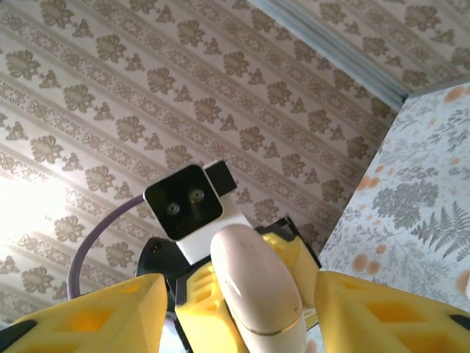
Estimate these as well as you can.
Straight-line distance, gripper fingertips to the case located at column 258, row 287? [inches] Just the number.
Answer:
0.2
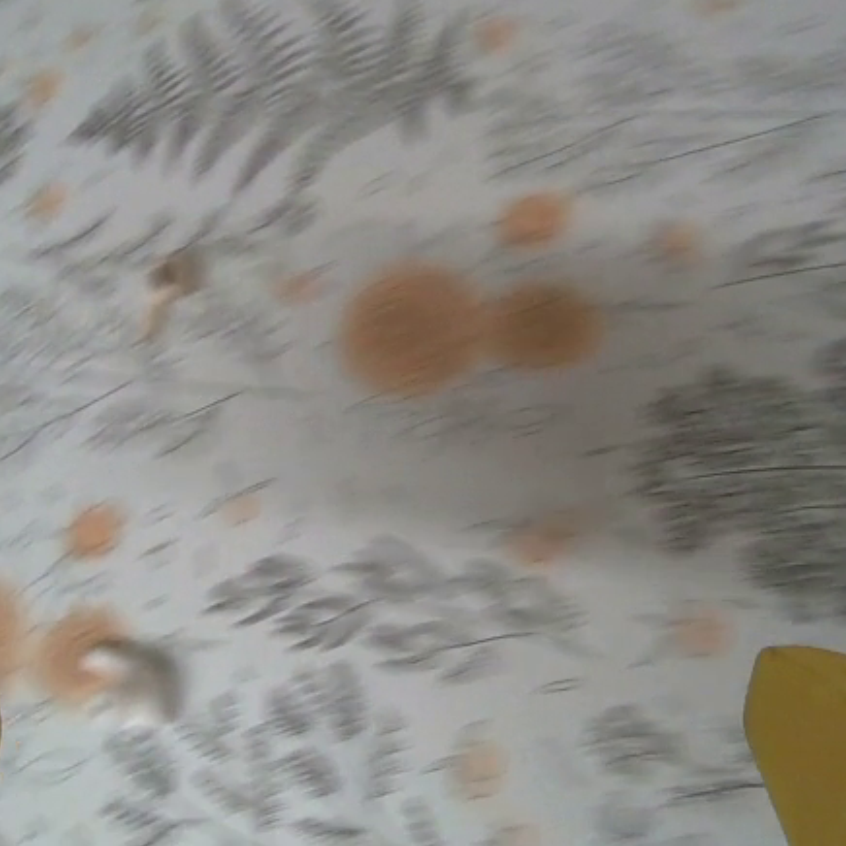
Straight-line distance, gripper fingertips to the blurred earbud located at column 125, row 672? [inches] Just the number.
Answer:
6.1
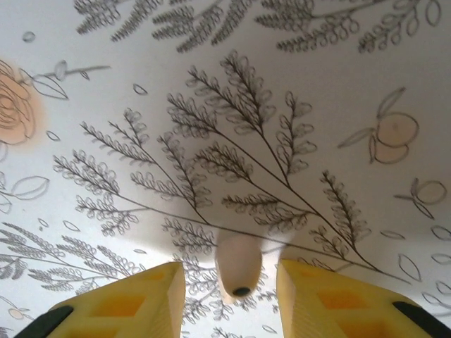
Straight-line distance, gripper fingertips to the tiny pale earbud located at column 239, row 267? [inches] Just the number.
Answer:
0.4
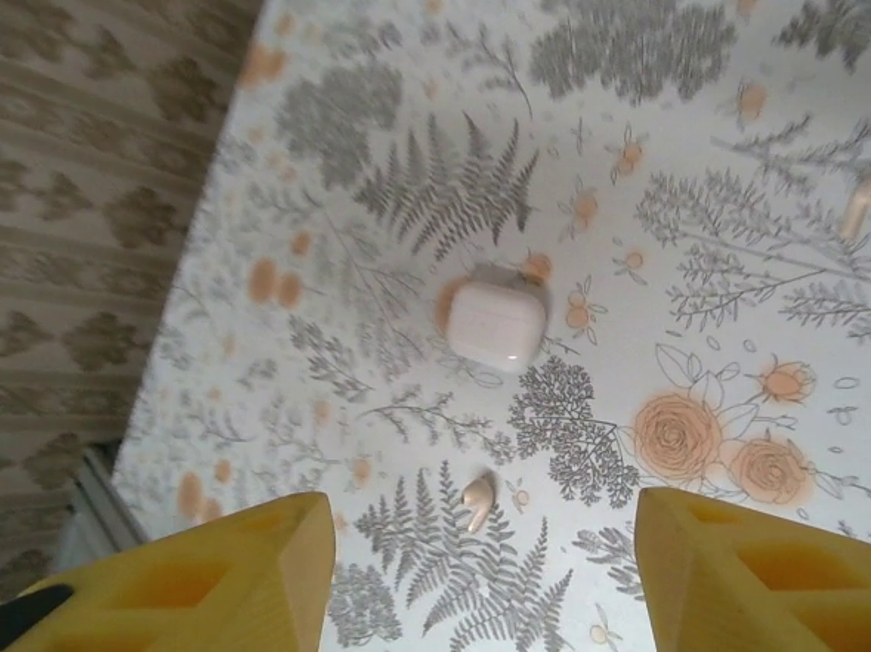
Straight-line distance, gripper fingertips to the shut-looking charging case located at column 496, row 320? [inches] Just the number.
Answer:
8.9
